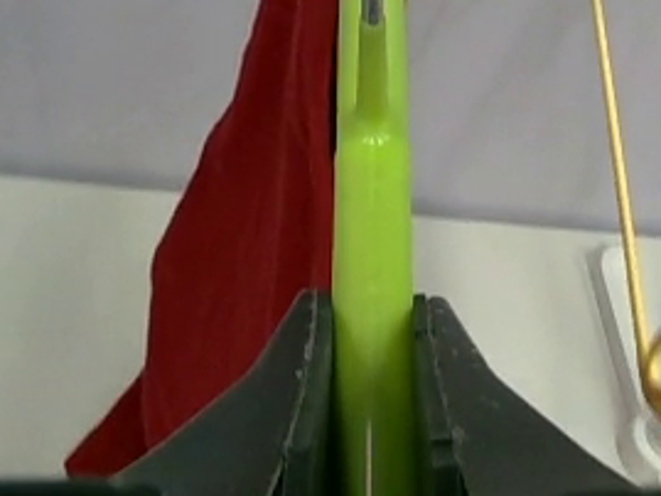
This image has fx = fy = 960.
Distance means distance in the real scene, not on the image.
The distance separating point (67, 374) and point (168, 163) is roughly 19.6 centimetres.
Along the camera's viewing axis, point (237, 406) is 9.7 centimetres out.
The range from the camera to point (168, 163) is 79.6 centimetres.
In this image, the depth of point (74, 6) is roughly 67.6 centimetres.
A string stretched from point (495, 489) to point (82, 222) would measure 73.9 centimetres.
